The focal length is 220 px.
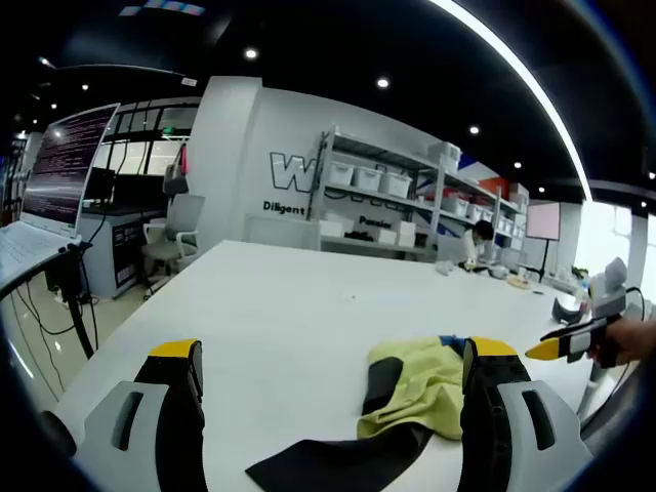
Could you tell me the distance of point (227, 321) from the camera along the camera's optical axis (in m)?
0.34

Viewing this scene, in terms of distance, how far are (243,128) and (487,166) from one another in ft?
15.92

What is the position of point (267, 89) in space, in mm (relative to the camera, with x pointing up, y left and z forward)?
(2140, 903, 2329)

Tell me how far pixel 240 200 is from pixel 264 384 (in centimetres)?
259.7

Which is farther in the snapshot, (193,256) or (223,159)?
(223,159)

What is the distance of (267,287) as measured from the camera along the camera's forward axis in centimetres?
53.7

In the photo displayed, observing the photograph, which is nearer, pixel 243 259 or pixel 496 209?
pixel 243 259

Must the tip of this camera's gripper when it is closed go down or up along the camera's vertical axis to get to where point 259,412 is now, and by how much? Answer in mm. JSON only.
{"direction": "down", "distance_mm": 129}

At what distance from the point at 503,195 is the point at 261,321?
584.6 centimetres

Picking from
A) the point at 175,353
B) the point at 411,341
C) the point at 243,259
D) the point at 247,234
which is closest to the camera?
the point at 175,353

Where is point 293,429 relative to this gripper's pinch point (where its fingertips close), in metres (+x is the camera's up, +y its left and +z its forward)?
(-0.138, 0.037, 0.035)

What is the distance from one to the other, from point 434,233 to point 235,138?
8.937ft

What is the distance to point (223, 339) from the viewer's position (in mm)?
287

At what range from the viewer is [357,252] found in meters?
2.82

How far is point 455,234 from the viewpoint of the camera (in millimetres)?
3541

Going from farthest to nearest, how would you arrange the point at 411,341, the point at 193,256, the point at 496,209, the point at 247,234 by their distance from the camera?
the point at 496,209, the point at 193,256, the point at 247,234, the point at 411,341

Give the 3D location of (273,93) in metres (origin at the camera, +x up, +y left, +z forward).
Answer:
(2.075, 0.815, 2.370)

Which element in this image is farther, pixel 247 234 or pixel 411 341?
pixel 247 234

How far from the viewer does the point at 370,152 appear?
8.400 ft

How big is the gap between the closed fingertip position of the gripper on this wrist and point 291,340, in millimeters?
242

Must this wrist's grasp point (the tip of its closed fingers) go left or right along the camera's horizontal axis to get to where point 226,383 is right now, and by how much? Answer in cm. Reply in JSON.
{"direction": "left", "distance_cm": 12.6}

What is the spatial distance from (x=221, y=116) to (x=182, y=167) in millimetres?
769

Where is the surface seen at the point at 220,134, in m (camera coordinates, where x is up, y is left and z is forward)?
(1.300, 1.314, 2.072)

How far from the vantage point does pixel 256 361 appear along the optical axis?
0.26 metres

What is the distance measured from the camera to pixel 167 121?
2.28 metres

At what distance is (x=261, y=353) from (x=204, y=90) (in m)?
3.65

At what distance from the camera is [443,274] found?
1066 mm
